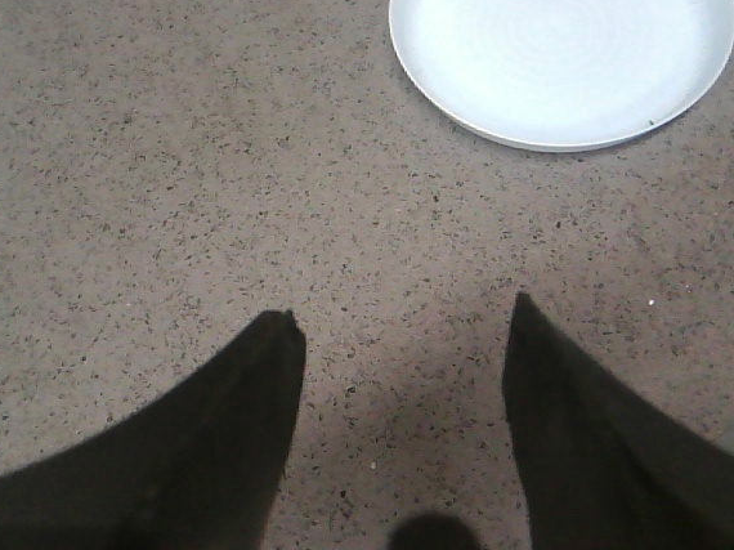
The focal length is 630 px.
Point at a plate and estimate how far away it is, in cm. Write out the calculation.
Location: (549, 40)
Endpoints: (393, 41), (733, 41)
Size in pixels = 733 - 393 = 340 px
Real size: about 17.7 cm
Depth = focal length * real size / size in pixels = 630 * 17.7 / 340 = 32.8 cm
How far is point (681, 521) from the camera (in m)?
0.064
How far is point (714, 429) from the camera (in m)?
0.261
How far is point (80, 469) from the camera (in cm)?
6.8
